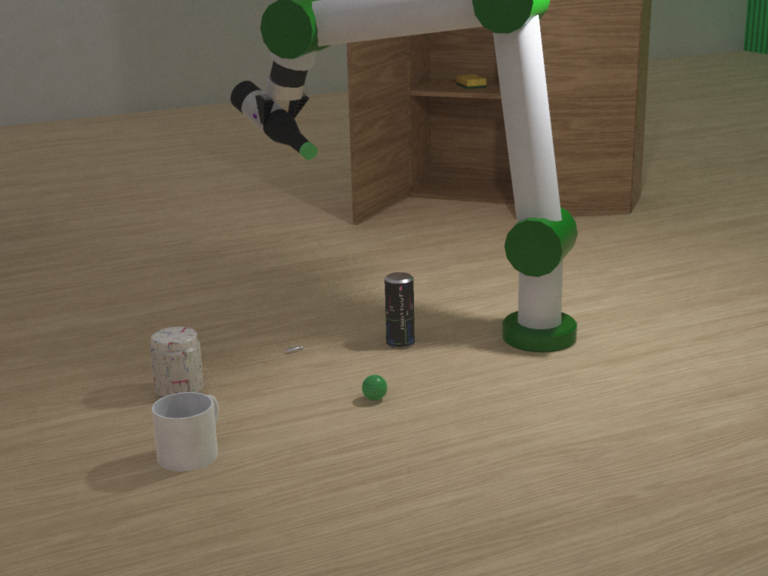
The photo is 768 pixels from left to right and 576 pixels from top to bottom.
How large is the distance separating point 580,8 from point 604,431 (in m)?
1.294

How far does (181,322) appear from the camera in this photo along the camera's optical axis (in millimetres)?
2178

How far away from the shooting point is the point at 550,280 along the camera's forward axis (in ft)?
6.482

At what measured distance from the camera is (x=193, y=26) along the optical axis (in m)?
4.325

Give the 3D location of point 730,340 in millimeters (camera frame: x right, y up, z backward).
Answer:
(637, -97, -2022)

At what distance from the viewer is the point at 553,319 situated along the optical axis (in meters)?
2.006

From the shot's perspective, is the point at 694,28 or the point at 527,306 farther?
the point at 694,28

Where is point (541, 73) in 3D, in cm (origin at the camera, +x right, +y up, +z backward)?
(26.9, 36.6, -187.9)

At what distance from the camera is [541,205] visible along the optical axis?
6.337 feet

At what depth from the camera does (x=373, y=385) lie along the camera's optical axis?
1799 millimetres

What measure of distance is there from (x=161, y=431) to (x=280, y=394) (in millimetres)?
294

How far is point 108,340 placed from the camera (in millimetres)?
2102

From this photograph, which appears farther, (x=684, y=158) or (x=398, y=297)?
(x=684, y=158)

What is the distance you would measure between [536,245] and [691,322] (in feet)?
1.284

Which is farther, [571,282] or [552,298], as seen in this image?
[571,282]

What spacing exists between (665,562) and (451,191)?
177.4cm

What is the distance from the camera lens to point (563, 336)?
199.0 centimetres
